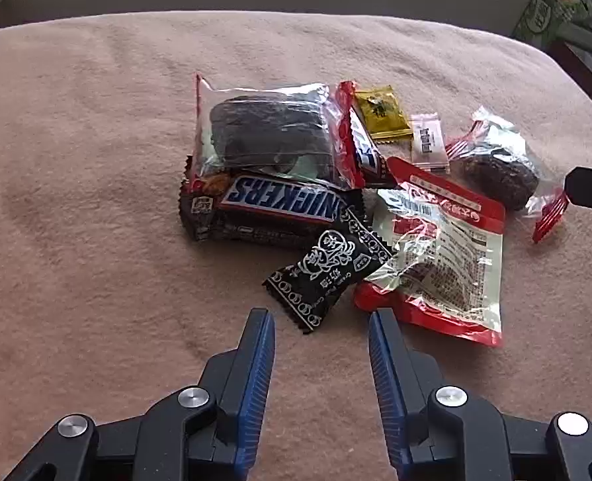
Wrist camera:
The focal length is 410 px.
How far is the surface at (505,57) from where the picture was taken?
35.1cm
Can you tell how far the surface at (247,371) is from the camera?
8.8cm
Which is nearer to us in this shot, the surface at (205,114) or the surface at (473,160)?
the surface at (205,114)
